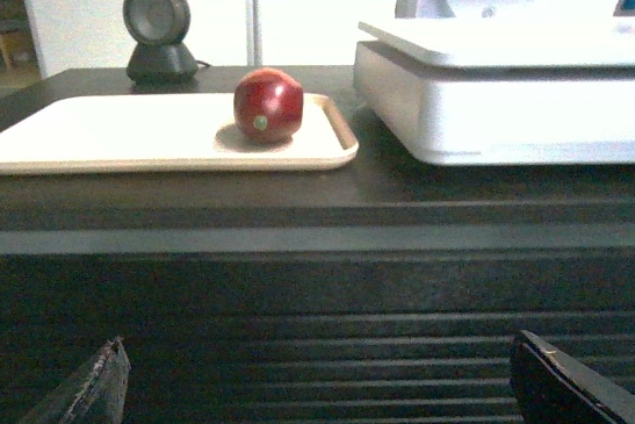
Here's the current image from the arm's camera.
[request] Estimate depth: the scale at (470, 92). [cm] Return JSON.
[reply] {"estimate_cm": 29}
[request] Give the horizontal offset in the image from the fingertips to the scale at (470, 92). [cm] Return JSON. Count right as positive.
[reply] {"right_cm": 11}
